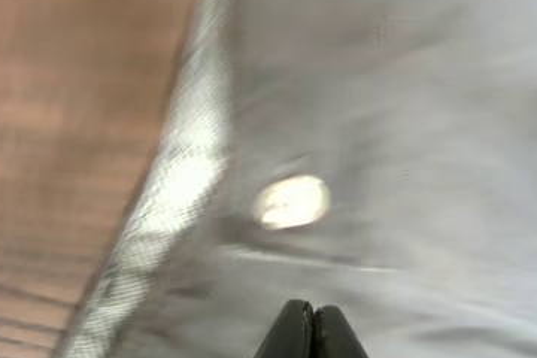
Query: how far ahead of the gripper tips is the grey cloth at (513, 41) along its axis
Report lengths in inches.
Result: 4.0 inches
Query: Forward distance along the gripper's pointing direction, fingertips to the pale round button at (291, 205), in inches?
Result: 2.7 inches
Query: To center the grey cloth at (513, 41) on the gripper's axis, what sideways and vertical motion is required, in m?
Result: 0.072 metres right, then 0.032 metres up
